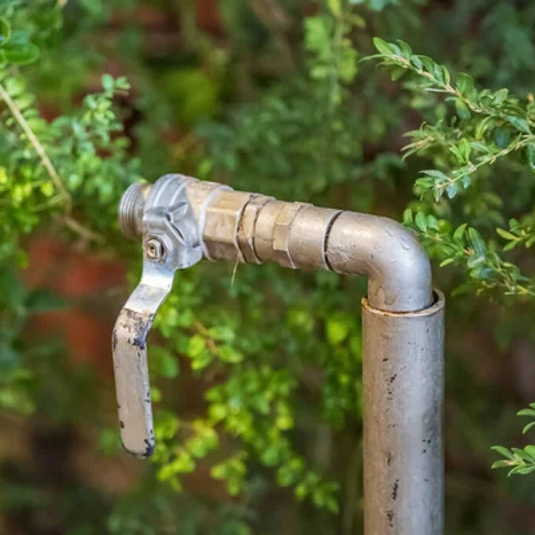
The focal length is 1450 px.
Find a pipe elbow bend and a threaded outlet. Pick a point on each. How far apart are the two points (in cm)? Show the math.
Pipe elbow bend: at (381, 261), depth ≈ 55.0 cm
Threaded outlet: at (133, 210), depth ≈ 60.2 cm
Difference in the image plane ≈ 9.8 cm
Depth difference = 60.2 − 55.0 = 5.2 cm
Distance = √(difference in the image plane² + depth difference²) = √(9.8² + 5.2²) = 11.1 cm
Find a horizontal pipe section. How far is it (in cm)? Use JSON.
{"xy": [302, 240], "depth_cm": 56.0}
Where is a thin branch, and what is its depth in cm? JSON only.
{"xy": [47, 166], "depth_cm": 65.3}
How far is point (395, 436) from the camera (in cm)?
56.8
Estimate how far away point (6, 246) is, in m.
0.70
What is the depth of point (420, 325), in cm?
55.2
